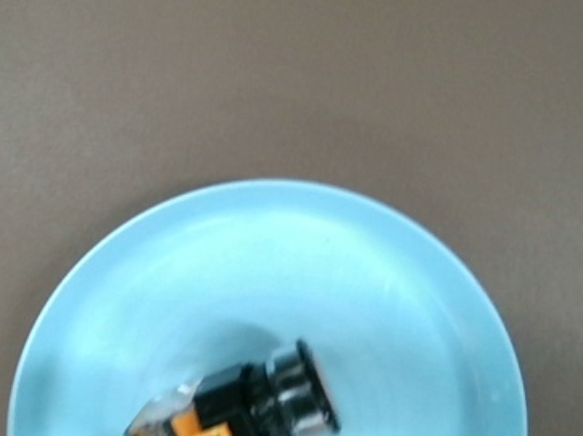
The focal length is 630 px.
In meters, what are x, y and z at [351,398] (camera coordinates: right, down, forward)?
(0.023, 0.069, 0.235)

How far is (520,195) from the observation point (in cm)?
25.2

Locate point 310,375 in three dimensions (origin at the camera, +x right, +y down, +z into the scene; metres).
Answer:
(0.006, 0.052, 0.204)

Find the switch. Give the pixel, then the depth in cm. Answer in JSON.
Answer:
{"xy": [229, 430], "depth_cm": 19.7}

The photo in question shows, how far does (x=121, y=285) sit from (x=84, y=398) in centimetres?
4.5

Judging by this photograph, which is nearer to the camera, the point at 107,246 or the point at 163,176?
the point at 107,246

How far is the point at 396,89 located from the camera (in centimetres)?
24.7

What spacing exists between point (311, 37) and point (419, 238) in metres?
0.085

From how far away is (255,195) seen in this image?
8.89 inches

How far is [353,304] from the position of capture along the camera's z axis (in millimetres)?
235

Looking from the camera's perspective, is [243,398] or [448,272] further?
[448,272]

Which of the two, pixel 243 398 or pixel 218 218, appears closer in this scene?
pixel 243 398

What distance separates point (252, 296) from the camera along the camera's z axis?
232 mm

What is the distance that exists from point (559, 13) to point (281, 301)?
0.151 m

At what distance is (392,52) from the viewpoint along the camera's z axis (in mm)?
247

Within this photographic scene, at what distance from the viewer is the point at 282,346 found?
0.765ft

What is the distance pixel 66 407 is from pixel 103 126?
0.350 feet

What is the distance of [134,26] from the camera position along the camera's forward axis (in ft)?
0.771
